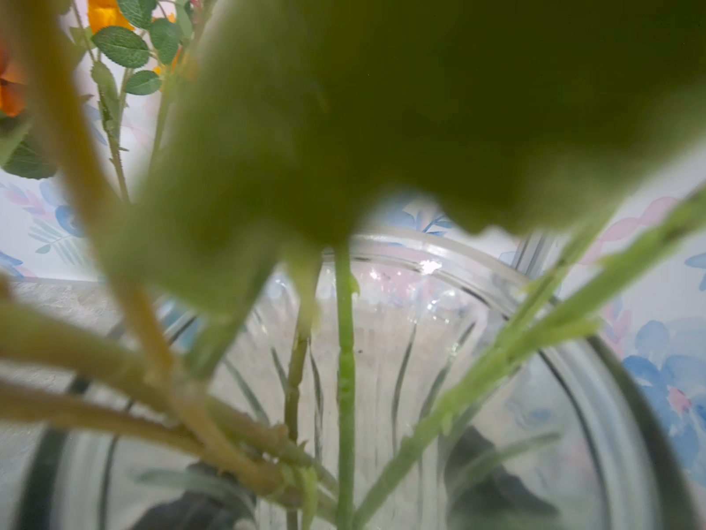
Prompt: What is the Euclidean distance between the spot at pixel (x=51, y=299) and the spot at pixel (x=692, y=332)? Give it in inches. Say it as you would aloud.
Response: Thirty-six inches

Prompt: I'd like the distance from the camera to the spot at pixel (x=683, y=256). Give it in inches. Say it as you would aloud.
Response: Twelve inches

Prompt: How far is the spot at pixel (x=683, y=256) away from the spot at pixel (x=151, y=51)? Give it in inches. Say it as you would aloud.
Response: Twenty-two inches

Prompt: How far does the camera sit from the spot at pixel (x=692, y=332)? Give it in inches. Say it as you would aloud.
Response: Eleven inches

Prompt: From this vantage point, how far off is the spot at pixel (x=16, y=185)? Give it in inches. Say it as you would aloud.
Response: Twenty inches

